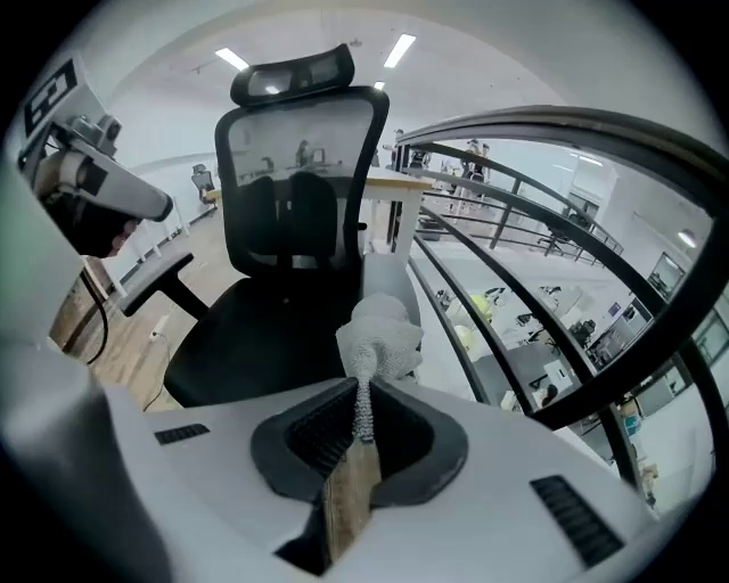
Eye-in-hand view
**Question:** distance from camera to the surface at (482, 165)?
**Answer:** About 1.129 m.

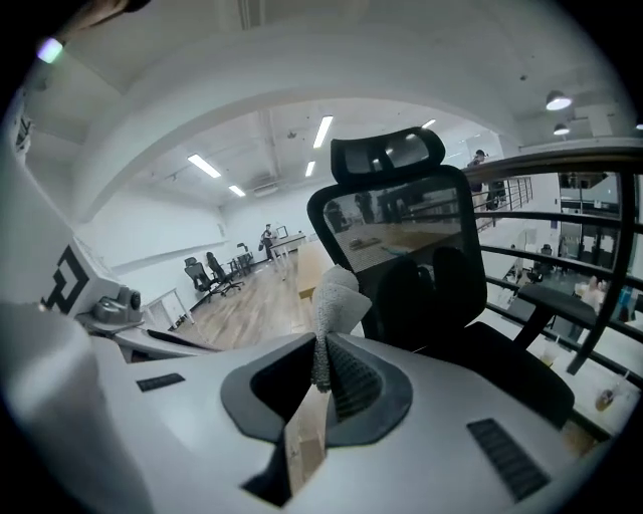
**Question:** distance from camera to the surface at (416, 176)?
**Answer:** About 0.359 m.

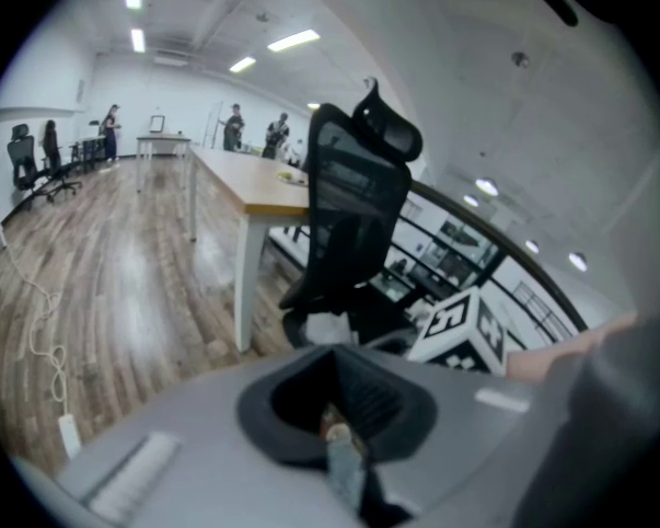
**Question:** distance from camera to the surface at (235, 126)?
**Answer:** About 2.774 m.

